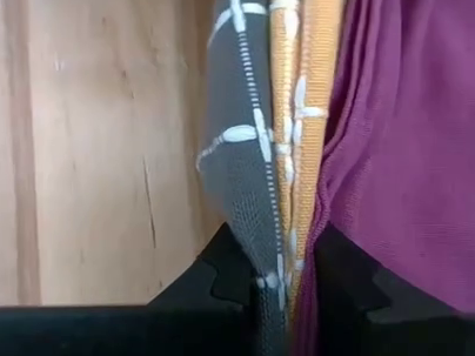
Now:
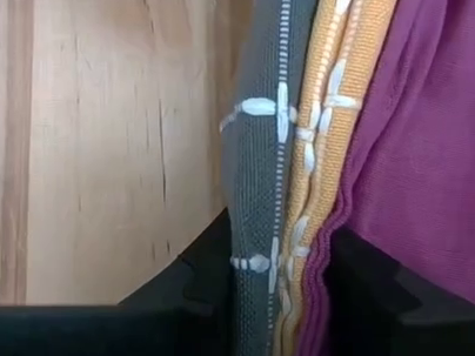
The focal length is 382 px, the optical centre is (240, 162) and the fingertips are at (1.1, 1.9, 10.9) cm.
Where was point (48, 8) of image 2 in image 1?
[44, 95]
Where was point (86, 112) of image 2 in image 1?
[81, 176]
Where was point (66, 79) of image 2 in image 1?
[63, 150]
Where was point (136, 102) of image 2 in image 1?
[123, 161]
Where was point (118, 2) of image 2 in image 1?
[101, 79]
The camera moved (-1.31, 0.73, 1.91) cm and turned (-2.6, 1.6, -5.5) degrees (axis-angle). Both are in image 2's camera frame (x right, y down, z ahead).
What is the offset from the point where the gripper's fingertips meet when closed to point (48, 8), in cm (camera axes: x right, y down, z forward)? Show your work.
In image 1: (44, 95)
Lens distortion: small
Corrected for the turn = (44, 95) rotated by (2.6, -1.6, 5.5) degrees = (37, 56)
Shift in y = 56 - 8 = 48 px
Pixels from centre = 56 - 162 = -106 px
Depth = (focal length * move down - pixels from centre * move ahead) / shift = (382 * 0.73 - (-106) * 1.91) / 48 = (278.86 - (-202.46)) / 48 = 481.32 / 48 = 10.0 cm
Right of the camera = (x - centre x) * depth / focal length = (48 - 240) * 10.0 / 382 = -5.0 cm
Down from the camera = (y - centre y) * depth / focal length = (8 - 162) * 10.0 / 382 = -4.0 cm
From the fingertips = (right, down, depth) - fingertips = (-5.0, -4.0, 10.0) - (1.1, 1.9, 10.9) = (-6.1, -5.9, -0.9) cm
If I closed now, would that point be between the fingertips? no
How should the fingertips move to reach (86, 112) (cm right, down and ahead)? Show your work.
In image 1: (81, 176)
Lens distortion: small
Corrected for the turn = (81, 176) rotated by (2.6, -1.6, 5.5) degrees = (69, 143)
Shift in y = 143 - 112 = 31 px
Pixels from centre = 143 - 162 = -19 px
Depth = (focal length * move down - pixels from centre * move ahead) / shift = (382 * 0.73 - (-19) * 1.91) / 31 = (278.86 - (-36.29)) / 31 = 315.15 / 31 = 10.2 cm
Right of the camera = (x - centre x) * depth / focal length = (86 - 240) * 10.2 / 382 = -4.1 cm
Down from the camera = (y - centre y) * depth / focal length = (112 - 162) * 10.2 / 382 = -1.3 cm
From the fingertips = (right, down, depth) - fingertips = (-4.1, -1.3, 10.2) - (1.1, 1.9, 10.9) = (-5.2, -3.2, -0.7) cm
If I closed now, would that point be between the fingertips? no
